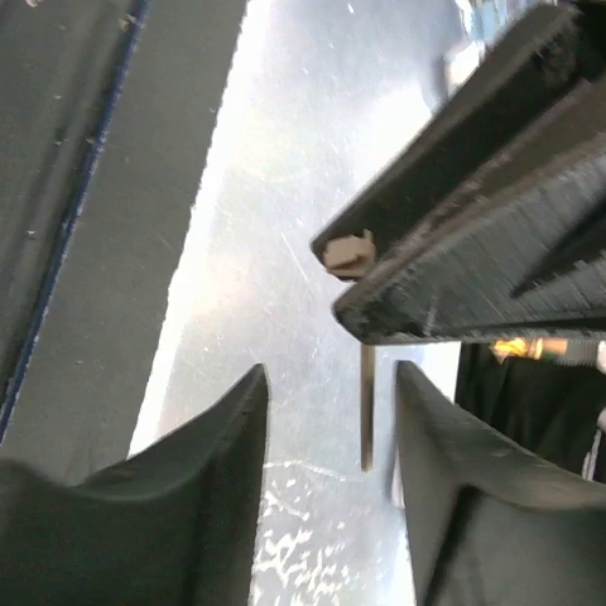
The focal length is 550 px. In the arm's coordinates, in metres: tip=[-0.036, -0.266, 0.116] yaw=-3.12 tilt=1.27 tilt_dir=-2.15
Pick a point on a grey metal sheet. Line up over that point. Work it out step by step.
Grey metal sheet: pixel (331, 97)
Spot straight below the gripper: (87, 360)
Gap right in the picture ≈ 0.181 m
Gap up in the picture ≈ 0.163 m
Picture right, in the arm's axes = (cos(yaw), sin(yaw)) = (cos(-3.12), sin(-3.12)) = (-1.000, -0.022)
Picture up, in the arm's axes = (-sin(yaw), cos(yaw)) = (0.022, -1.000)
Move = gap right * picture right + gap up * picture up = 0.181 * (-1.000, -0.022) + 0.163 * (0.022, -1.000) = (-0.177, -0.167) m
Goal = tip + move = (-0.036, -0.266) + (-0.177, -0.167) = (-0.213, -0.433) m
Distance to move = sqrt((-0.177)^2 + (-0.167)^2) = 0.243 m
Lined up before moving (within 0.02 m)? 0.243 >= 0.02, so no
